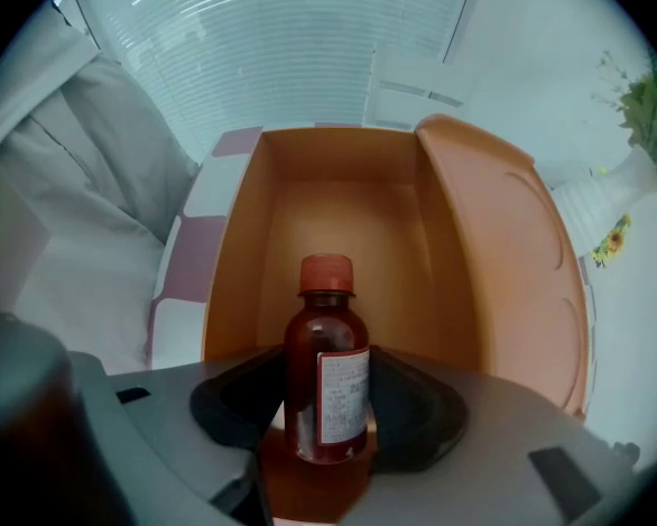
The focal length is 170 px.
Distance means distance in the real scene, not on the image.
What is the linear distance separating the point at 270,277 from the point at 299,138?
10.3 cm

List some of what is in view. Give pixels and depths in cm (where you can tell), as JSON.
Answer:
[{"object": "small bottle", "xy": [325, 344], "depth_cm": 7.7}, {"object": "box", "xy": [305, 218], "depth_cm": 12.9}, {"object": "lid", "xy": [496, 246]}]

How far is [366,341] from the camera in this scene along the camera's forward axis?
0.086 meters

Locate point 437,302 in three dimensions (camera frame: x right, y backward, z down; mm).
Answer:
(76, -104, 27)

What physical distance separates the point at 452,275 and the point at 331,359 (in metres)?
0.080

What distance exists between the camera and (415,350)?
100mm

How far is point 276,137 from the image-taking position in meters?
0.102

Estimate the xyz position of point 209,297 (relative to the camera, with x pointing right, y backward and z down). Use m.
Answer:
(-0.055, -0.068, 0.016)

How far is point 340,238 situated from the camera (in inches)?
4.86

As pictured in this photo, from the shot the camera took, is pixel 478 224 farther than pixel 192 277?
No

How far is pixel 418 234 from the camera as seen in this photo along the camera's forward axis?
12.2cm

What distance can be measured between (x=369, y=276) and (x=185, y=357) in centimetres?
16.1

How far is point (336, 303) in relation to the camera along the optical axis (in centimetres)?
8.8

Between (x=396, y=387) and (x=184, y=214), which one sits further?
(x=184, y=214)

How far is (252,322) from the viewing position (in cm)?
10.4

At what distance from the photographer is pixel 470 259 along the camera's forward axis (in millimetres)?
68

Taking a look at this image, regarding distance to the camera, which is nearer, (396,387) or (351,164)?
(396,387)

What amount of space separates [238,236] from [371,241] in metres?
0.089
